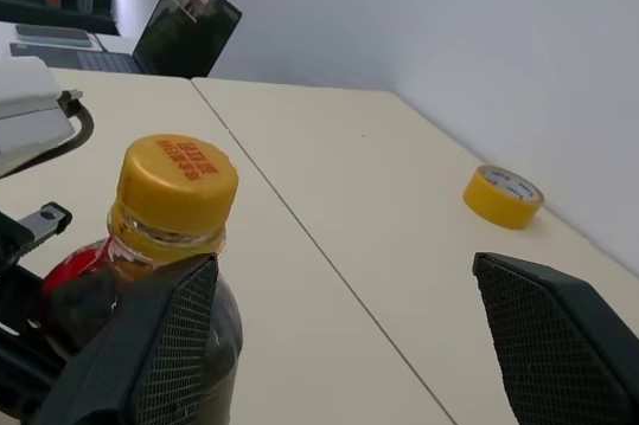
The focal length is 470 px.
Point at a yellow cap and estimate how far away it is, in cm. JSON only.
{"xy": [177, 187], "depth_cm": 11.0}
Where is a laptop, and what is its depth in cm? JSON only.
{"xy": [192, 23], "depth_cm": 84.7}
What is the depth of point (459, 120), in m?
0.715
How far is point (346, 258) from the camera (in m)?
0.404
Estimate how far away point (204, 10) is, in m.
0.832
